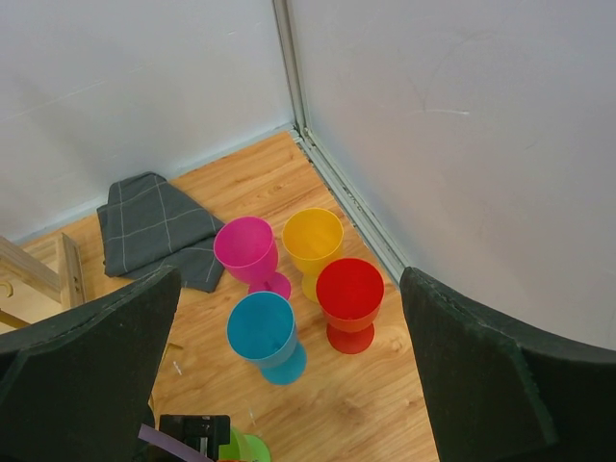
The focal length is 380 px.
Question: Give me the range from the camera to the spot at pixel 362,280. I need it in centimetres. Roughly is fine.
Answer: 49 cm.

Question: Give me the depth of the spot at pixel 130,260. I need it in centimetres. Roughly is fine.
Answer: 68 cm.

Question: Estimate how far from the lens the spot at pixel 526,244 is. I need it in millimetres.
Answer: 375 mm.

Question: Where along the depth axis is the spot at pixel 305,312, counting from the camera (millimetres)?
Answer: 621 mm.

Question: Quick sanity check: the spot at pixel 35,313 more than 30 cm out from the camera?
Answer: Yep.

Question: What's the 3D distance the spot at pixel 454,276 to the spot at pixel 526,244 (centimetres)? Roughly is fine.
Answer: 18 cm.

